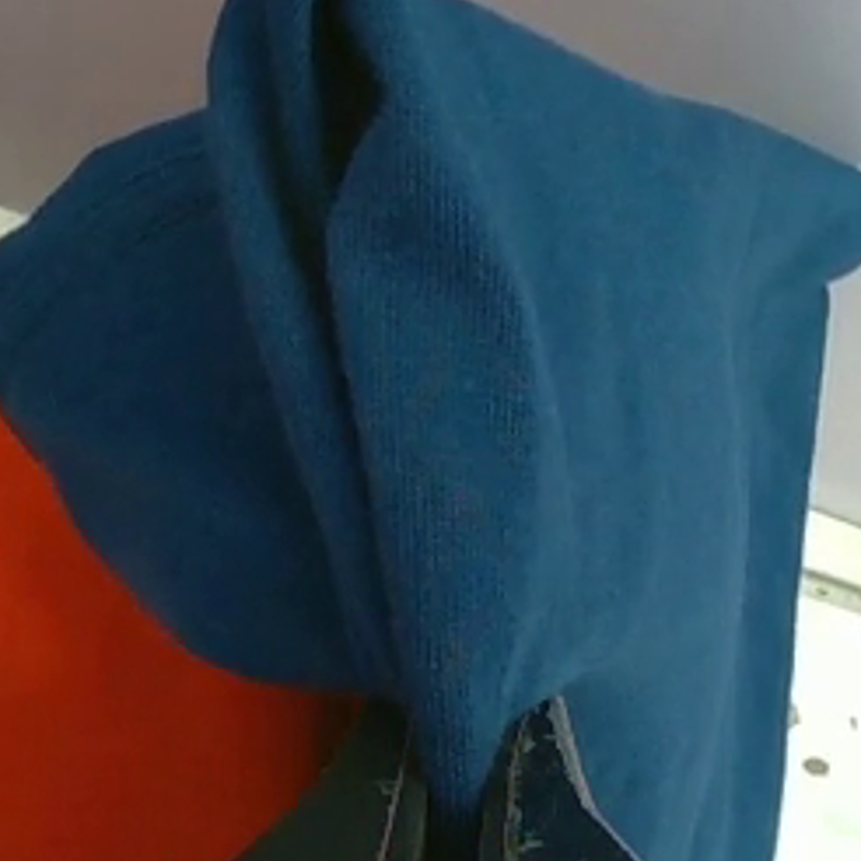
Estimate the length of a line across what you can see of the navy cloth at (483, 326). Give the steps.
Real size ≈ 6.8 cm
Edge pixels: (315, 686), (603, 71)
Apparent size = √((603 - 315)² + (686 - 71)²) = 679 px
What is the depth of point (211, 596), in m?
0.137
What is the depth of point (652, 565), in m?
0.150
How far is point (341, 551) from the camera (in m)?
0.122
